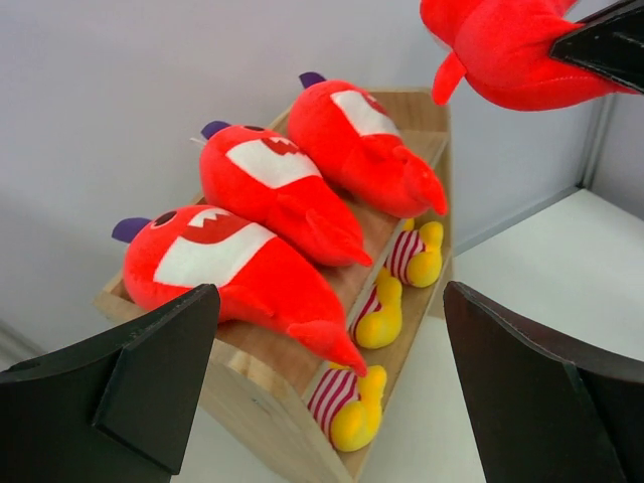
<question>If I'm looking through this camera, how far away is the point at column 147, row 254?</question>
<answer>Its depth is about 29.8 cm.</answer>
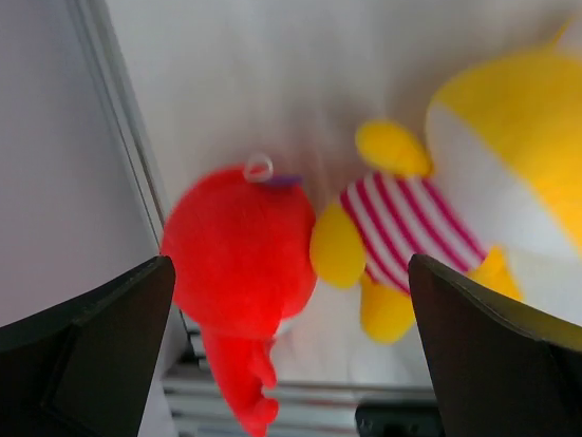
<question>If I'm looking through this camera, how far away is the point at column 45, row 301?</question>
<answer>Its depth is about 32.4 cm.</answer>
